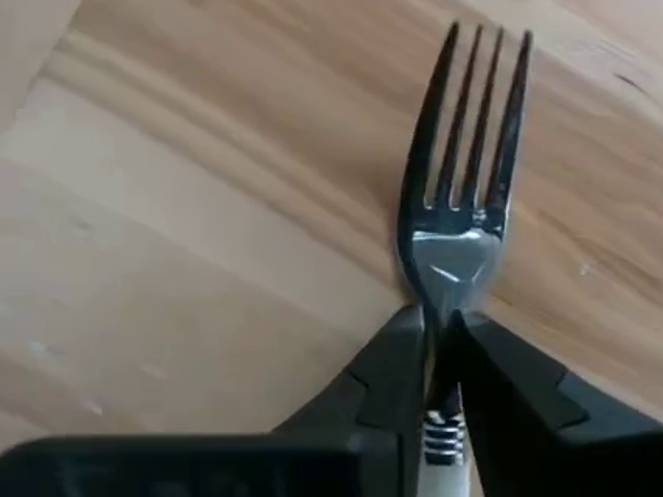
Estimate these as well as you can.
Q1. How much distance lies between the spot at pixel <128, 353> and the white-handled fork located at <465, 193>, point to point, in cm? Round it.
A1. Around 7 cm.

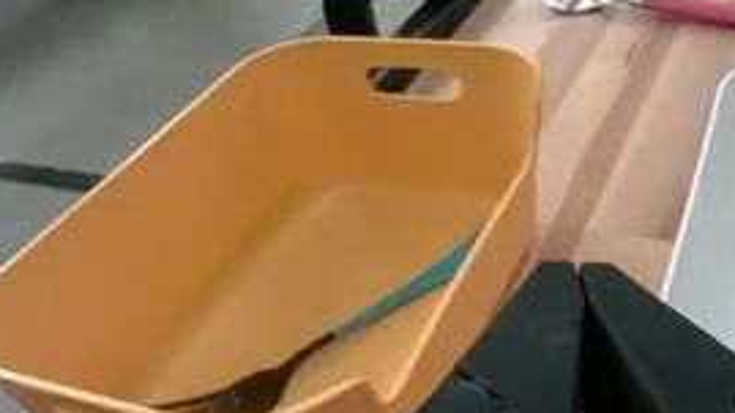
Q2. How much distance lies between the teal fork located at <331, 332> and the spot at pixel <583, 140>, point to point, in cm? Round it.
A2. Around 17 cm.

